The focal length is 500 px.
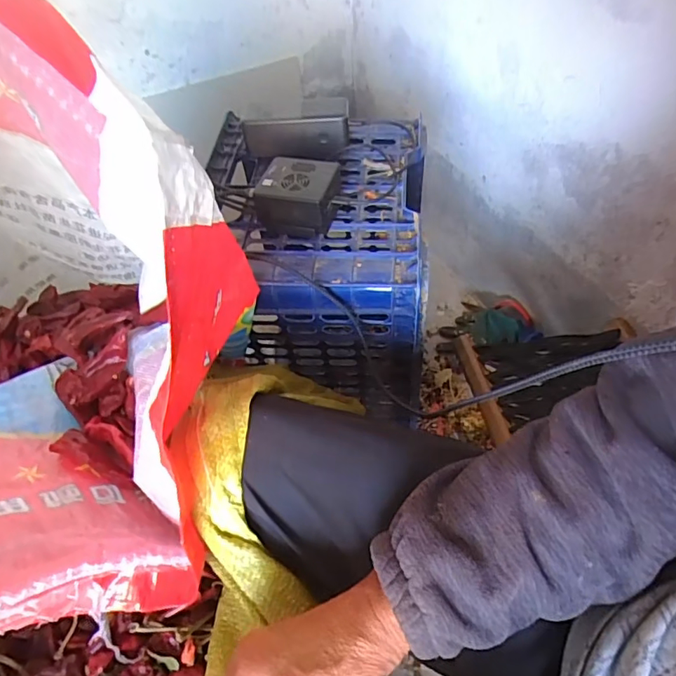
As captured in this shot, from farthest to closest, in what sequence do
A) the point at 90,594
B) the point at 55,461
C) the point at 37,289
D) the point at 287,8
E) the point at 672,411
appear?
1. the point at 287,8
2. the point at 37,289
3. the point at 55,461
4. the point at 90,594
5. the point at 672,411

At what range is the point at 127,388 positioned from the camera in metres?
0.49

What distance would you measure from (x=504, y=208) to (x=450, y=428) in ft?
1.32

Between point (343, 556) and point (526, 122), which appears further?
point (526, 122)

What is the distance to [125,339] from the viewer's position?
480mm

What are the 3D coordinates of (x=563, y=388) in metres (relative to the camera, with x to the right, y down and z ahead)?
(0.300, 0.067, 0.666)

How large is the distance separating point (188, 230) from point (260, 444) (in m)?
0.17

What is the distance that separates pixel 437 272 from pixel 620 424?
34.34 inches

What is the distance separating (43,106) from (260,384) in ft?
0.79

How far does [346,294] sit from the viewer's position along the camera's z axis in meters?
0.52

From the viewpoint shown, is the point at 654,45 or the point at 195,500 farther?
the point at 654,45

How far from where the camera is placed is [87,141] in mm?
304

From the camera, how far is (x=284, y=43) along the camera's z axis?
1000 millimetres

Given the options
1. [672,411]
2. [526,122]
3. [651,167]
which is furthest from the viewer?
[526,122]

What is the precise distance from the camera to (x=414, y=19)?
0.78 m

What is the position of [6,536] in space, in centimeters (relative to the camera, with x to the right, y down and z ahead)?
(-22.2, 13.3, 33.5)

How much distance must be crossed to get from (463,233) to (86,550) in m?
0.87

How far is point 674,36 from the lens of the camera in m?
0.54

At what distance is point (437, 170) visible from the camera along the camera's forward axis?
1030 mm

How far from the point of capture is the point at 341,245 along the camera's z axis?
0.55 m

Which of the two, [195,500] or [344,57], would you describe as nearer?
[195,500]

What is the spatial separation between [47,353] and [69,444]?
18.6cm

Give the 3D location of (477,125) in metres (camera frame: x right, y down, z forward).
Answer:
(0.244, -0.373, 0.880)
